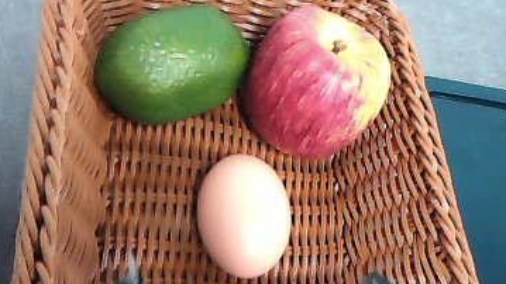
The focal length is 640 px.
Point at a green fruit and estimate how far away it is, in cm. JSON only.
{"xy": [171, 65], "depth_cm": 29.1}
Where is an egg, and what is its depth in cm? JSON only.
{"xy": [243, 198], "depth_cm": 28.5}
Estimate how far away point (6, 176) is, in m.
0.300
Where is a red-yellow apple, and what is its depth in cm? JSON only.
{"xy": [317, 82], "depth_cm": 29.9}
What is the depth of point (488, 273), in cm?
37.1
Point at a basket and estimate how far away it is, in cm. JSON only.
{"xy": [110, 184], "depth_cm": 30.4}
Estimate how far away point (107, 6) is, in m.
0.332
